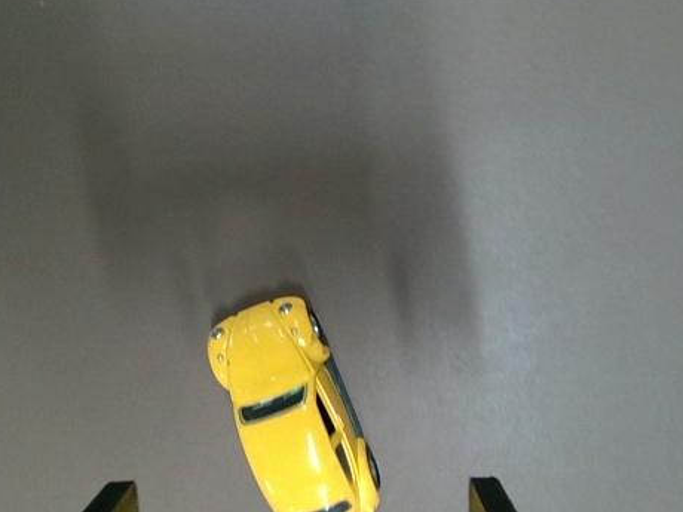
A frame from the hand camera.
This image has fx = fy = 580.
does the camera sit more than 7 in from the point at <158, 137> Yes
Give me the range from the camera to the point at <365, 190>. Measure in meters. 0.244
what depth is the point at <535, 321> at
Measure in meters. 0.241
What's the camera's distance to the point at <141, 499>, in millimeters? 265
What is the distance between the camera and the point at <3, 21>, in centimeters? 24.9
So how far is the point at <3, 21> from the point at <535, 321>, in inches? 10.3
